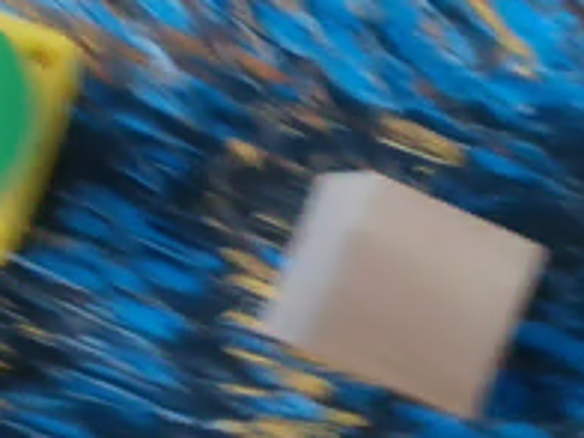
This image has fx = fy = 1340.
Find the distance between the point at (138, 162) and the camera. I need it in inches. Round it.

Close to 18 in.

Camera distance of the point at (564, 415) (inches)? Round it.

Close to 19 in.

The point at (302, 281) is how far from the camera (inches)? Round it.

It's 17 in away.

